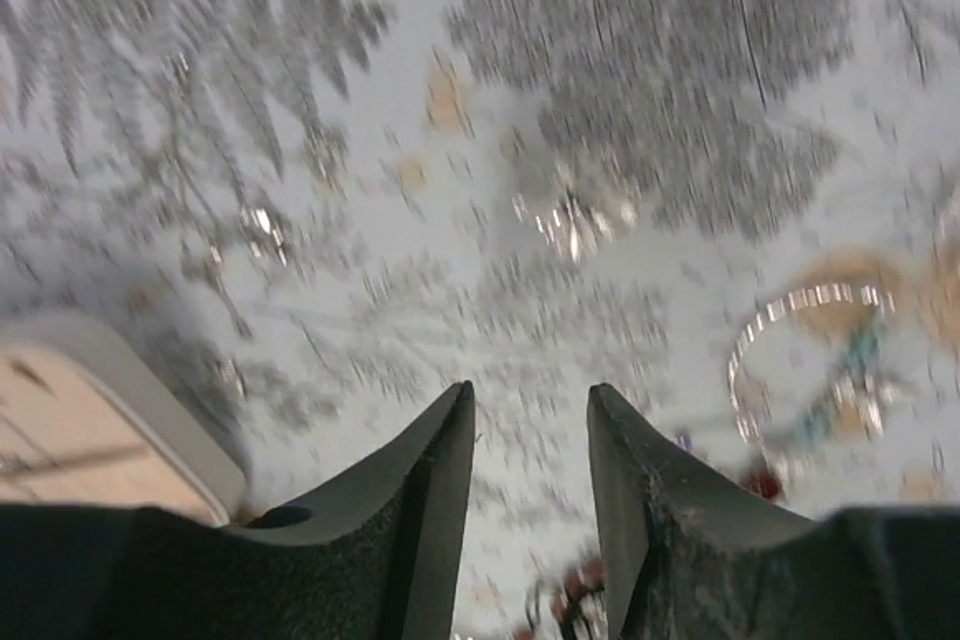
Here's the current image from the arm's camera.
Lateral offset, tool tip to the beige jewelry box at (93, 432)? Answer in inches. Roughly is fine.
Left by 7 inches
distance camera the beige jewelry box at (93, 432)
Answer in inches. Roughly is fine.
~9 inches
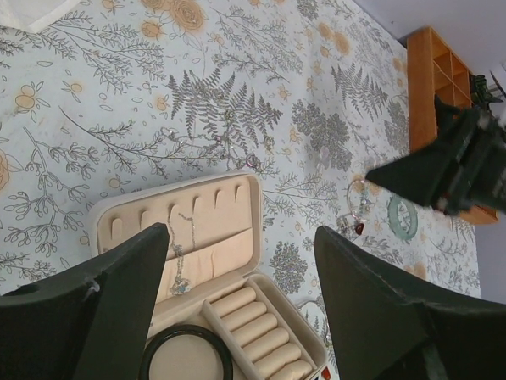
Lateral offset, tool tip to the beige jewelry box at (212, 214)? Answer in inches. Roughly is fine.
Left by 1 inch
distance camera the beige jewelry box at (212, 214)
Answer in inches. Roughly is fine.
~12 inches
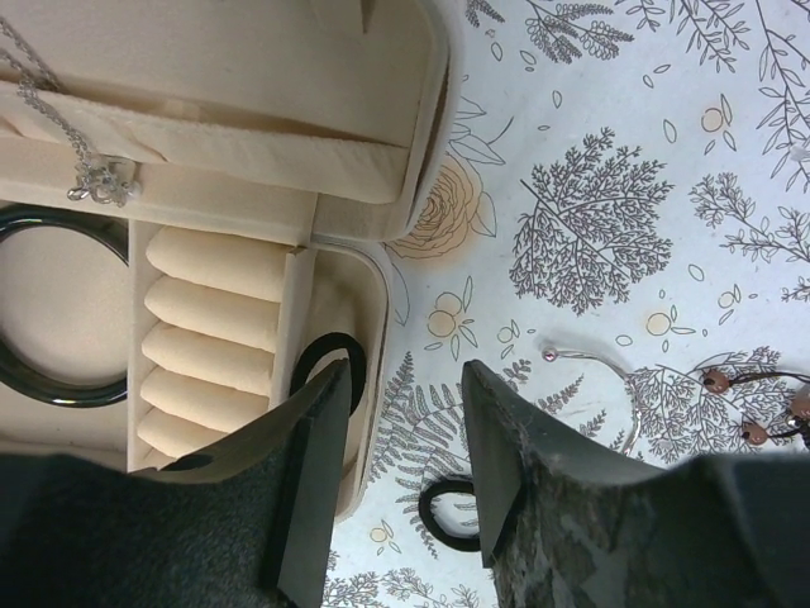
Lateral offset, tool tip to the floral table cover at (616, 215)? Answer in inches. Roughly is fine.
Right by 3 inches
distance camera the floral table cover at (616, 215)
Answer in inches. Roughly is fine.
~7 inches
